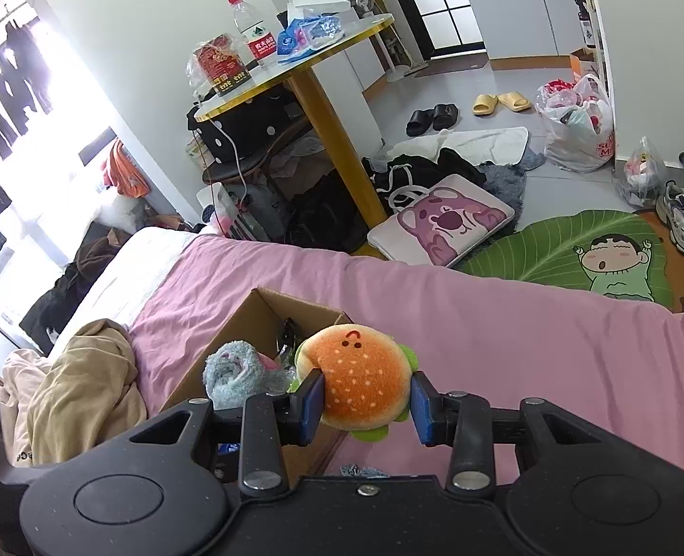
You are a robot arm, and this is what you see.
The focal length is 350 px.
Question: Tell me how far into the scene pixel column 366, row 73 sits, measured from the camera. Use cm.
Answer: 236 centimeters.

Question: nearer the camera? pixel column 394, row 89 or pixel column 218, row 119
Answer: Pixel column 218, row 119.

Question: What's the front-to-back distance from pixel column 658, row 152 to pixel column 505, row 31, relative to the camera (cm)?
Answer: 89 centimeters.

